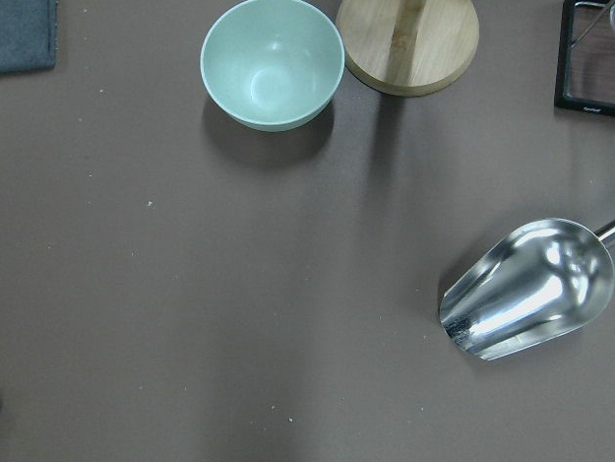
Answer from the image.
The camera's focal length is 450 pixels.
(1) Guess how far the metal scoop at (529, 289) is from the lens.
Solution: about 40.4 cm
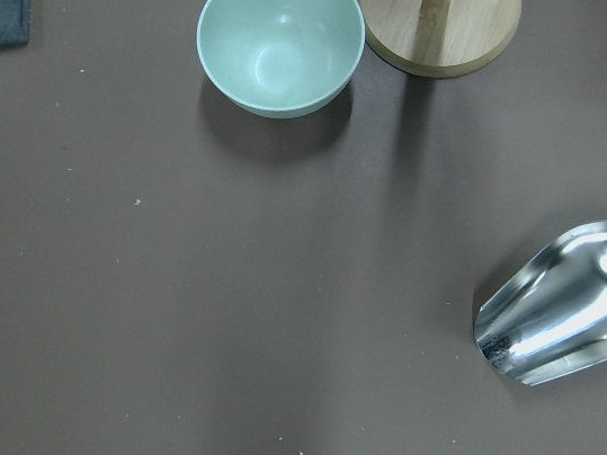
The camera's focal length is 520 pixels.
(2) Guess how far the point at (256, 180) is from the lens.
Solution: about 45.2 cm
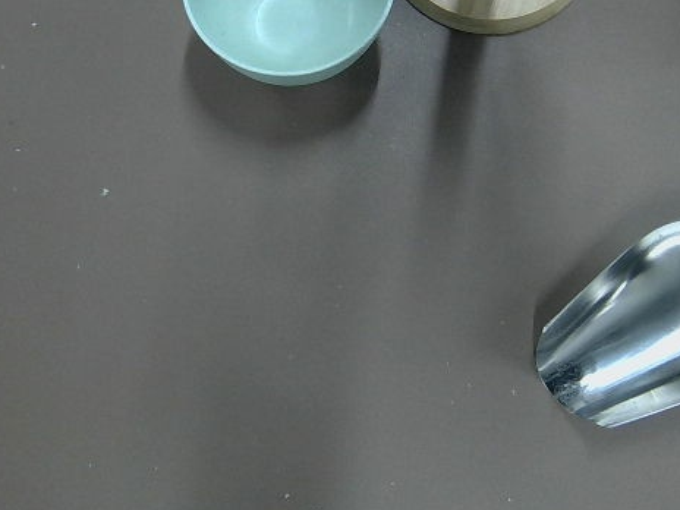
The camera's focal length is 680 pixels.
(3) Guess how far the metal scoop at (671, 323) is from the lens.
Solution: about 40.7 cm
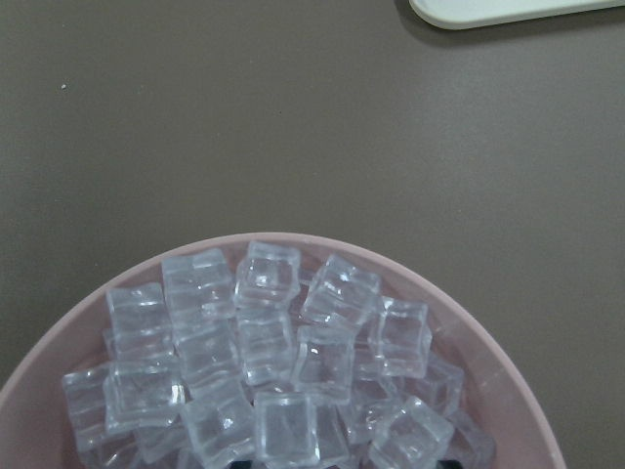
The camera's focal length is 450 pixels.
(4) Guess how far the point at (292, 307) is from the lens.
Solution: about 17.6 cm
